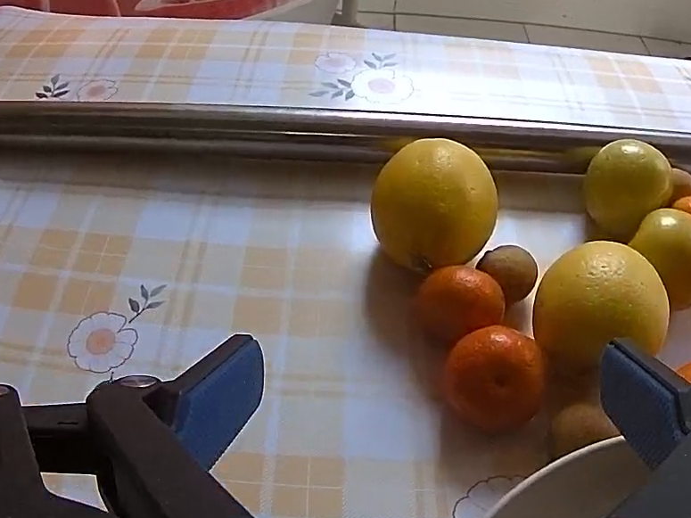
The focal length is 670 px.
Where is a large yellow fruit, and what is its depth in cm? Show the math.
Location: (434, 195)
Opposite edges: (434, 138), (434, 267)
Size in the image = 267 - 138 = 129 px
Physical size ≈ 5.7 cm
Distance = focal length × physical size / size in the image = 670 × 5.7 / 129 = 29.6 cm
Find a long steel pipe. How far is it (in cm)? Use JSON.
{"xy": [78, 127], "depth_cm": 32.3}
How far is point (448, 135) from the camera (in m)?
0.346
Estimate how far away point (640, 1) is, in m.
1.499
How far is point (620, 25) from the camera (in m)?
1.541
